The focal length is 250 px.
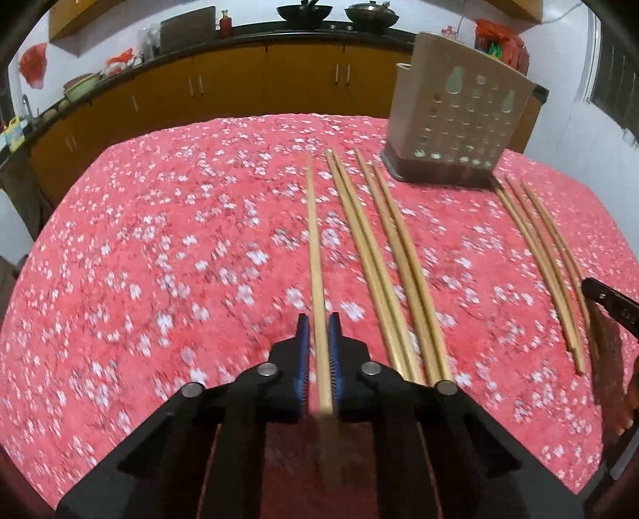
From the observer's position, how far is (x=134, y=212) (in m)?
0.180

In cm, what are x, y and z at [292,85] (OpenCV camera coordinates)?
(-13.2, -88.2, 102.3)

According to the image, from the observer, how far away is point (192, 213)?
179 mm

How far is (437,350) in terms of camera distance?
118 millimetres

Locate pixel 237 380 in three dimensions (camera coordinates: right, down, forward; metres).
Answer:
(-0.026, 0.039, 0.070)

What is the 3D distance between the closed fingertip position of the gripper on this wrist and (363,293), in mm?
33

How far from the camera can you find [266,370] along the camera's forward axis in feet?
0.252

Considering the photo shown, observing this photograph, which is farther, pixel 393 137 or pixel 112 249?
pixel 393 137

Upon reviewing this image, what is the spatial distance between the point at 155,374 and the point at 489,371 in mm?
193

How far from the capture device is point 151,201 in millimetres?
190

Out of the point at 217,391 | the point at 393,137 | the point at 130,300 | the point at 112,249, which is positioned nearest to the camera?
the point at 217,391

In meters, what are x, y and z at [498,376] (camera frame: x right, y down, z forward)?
(0.109, 0.071, 0.108)

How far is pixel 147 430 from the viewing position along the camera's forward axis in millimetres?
43

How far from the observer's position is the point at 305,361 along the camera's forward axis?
3.36 inches

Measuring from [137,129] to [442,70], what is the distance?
159.3 cm

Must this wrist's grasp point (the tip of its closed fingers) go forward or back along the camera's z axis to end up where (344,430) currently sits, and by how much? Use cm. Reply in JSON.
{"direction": "back", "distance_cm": 3.5}

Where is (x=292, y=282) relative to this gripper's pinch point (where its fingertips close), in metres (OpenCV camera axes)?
(-0.016, -0.021, 0.015)

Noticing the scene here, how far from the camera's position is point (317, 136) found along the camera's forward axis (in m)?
0.263

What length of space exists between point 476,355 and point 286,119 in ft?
1.098

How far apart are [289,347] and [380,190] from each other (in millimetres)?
162

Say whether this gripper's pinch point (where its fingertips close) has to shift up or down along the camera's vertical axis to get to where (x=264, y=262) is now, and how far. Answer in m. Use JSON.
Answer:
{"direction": "up", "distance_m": 0.033}

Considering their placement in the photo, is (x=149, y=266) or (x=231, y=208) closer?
(x=149, y=266)

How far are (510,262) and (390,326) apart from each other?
0.130m

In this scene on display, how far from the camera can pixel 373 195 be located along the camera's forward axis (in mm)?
197

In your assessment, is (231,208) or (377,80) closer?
(231,208)

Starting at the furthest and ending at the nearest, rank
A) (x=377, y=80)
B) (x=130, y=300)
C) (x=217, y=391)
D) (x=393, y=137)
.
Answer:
(x=377, y=80)
(x=393, y=137)
(x=130, y=300)
(x=217, y=391)

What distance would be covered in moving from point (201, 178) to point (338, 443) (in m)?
0.236
